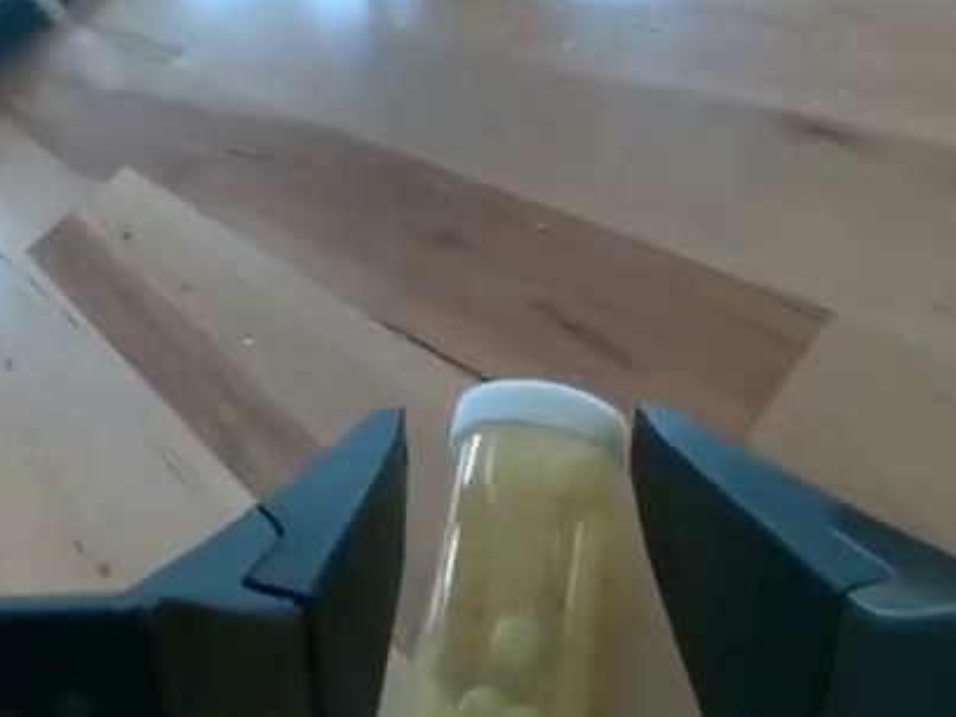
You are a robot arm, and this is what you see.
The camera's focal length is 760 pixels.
> how far in front of the tool tip is the white cap located at [515, 400], along the approach
Measure in millimetres.
About 8 mm
> What planar nudge makes the fingers point straight at the white cap located at [515, 400] in millimetres?
Left 2 mm and up 2 mm
